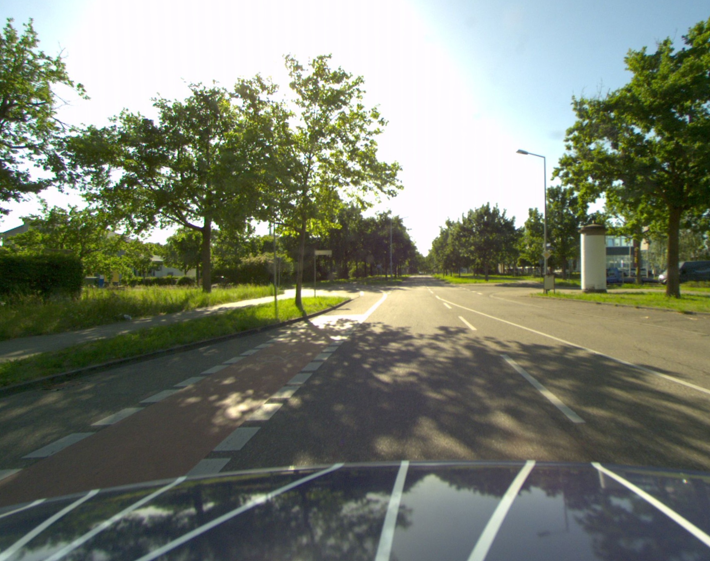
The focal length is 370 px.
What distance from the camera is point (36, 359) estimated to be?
853cm

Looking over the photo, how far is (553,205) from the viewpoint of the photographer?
4390 centimetres

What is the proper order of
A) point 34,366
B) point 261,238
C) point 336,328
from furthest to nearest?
point 261,238 > point 336,328 > point 34,366

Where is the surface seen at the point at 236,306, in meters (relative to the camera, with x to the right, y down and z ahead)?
(-5.50, 1.24, 18.95)

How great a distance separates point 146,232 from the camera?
957 inches

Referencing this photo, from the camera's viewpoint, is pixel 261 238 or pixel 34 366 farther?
pixel 261 238

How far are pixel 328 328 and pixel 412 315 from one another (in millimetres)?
3523

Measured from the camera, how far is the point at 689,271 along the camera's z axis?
3584cm

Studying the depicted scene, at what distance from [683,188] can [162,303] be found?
22970 millimetres

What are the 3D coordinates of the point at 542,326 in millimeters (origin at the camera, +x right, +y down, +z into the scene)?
(5739, 1400, 10561)

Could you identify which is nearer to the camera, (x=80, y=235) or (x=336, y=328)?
(x=336, y=328)

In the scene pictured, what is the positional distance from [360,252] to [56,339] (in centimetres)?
4696

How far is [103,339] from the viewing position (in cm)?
1069

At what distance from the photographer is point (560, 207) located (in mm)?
42175

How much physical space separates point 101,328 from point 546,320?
14.1m

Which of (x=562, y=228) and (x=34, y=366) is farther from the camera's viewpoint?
(x=562, y=228)

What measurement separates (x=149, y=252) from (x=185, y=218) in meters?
37.3

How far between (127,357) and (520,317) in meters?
11.4

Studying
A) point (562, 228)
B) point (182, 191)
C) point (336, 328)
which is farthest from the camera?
point (562, 228)

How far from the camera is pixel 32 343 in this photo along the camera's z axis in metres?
10.4

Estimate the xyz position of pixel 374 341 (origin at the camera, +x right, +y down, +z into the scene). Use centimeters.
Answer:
(57, 151, 934)

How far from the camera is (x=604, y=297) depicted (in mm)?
18194

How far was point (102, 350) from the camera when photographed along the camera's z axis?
8844mm
